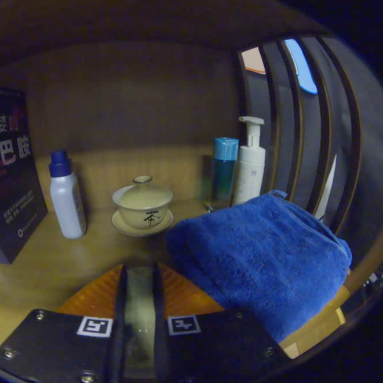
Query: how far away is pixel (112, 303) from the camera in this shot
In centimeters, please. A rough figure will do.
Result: 7
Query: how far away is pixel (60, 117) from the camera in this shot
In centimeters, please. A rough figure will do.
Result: 23
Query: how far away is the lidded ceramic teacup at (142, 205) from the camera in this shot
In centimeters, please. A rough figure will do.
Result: 21
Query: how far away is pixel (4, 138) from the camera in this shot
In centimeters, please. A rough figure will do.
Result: 15
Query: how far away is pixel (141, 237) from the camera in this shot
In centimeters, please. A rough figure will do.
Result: 24
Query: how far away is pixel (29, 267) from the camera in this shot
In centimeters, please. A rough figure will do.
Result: 15
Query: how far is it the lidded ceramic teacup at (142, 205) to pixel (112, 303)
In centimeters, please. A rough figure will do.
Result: 15
